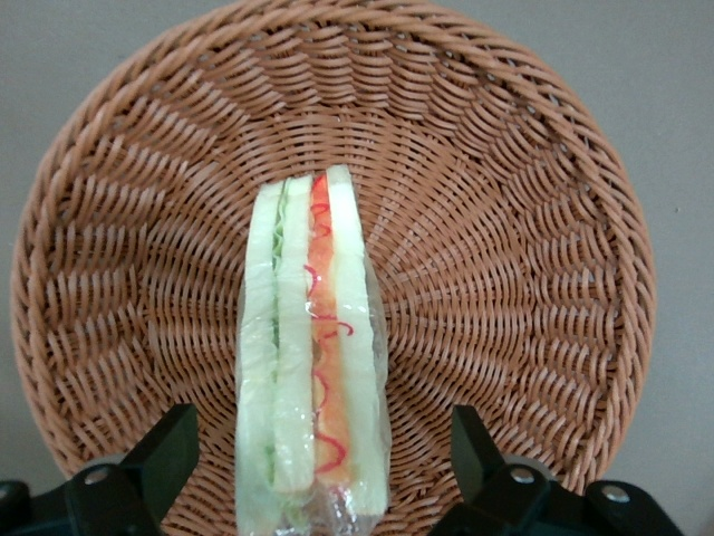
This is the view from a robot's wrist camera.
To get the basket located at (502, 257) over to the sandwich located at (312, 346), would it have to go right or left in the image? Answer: left
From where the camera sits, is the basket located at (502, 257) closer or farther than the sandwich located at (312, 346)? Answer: farther
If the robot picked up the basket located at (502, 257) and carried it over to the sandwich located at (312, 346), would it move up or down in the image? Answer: down
